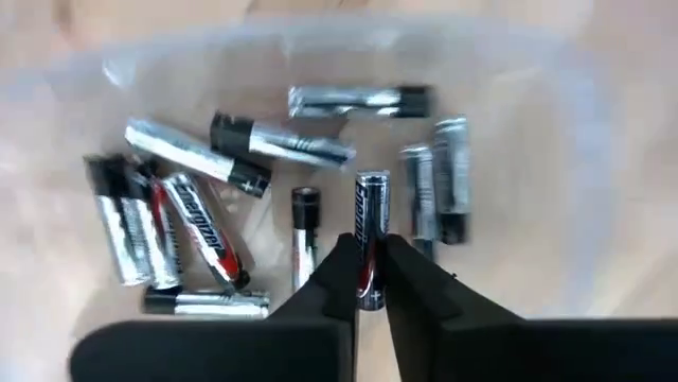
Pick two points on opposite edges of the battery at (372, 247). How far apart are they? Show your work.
True size ≈ 4.1 cm
Opposite edges: (372, 171), (372, 310)
Size in pixels = 310 − 171 = 139 px
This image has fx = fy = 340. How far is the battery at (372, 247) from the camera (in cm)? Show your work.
Distance from the camera = focal length × true size ÷ size in pixels = 340 × 4.1 ÷ 139 = 10.0 cm
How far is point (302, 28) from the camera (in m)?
0.129
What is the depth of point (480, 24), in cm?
13.3
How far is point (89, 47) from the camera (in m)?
0.125
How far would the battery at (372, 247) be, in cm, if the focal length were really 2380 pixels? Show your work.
Distance from the camera = focal length × true size ÷ size in pixels = 2380 × 4.1 ÷ 139 = 70.2 cm
